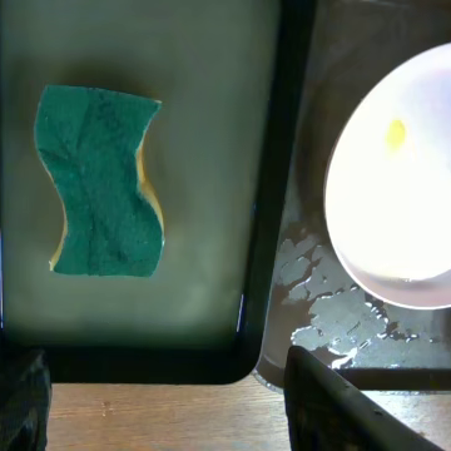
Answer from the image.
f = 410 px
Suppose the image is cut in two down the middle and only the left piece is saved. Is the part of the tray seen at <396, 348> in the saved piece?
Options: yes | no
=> no
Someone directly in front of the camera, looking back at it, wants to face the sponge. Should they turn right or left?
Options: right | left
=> right
